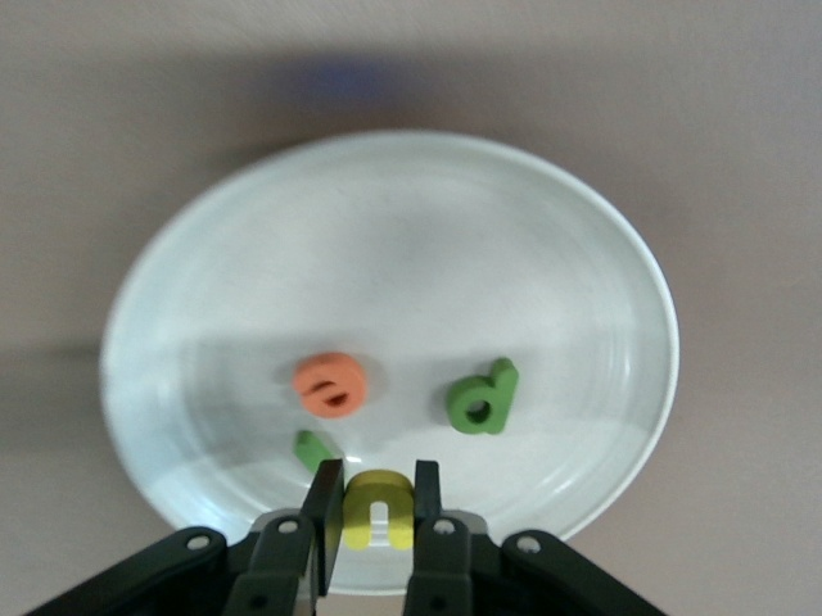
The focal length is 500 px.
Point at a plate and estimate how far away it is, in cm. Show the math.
Location: (427, 256)
Edges: (105, 337), (677, 335)
Apparent size = sqrt((677 - 105)^2 + (337 - 335)^2) = 572 px
Real size: about 18.3 cm
Distance from the camera = focal length * real size / apparent size = 500 * 18.3 / 572 = 16.0 cm
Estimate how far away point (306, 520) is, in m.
0.121
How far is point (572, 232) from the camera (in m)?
0.163
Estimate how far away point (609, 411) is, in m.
0.197
